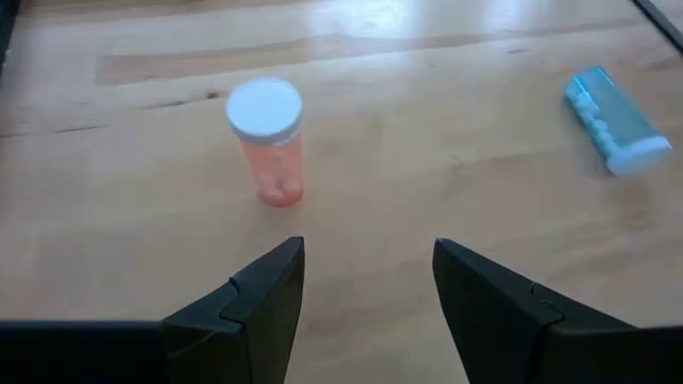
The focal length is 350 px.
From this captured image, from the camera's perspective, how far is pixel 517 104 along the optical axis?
8.04 inches

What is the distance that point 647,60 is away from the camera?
233mm

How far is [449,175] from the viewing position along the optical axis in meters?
0.178

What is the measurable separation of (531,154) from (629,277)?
2.93 inches

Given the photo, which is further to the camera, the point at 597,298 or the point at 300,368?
the point at 597,298

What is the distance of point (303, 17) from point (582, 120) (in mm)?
180

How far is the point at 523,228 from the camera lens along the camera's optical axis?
0.168 m

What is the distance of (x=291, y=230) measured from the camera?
158mm

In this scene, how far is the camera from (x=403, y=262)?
0.512 ft

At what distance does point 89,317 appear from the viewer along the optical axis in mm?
136

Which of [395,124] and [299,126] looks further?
[395,124]

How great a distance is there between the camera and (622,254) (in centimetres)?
16.6

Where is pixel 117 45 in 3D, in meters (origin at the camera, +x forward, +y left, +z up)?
(0.200, 0.132, 0.088)

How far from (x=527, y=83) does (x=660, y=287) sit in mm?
129

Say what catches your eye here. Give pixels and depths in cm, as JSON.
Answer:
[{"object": "blue bottle", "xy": [617, 121], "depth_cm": 18.0}, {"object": "orange-red medicine bottle", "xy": [270, 144], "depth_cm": 12.0}]

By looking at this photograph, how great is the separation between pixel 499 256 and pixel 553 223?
0.036 metres

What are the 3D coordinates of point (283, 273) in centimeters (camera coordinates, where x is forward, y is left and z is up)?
(7.8, 1.4, -1.8)

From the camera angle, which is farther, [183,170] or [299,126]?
[183,170]
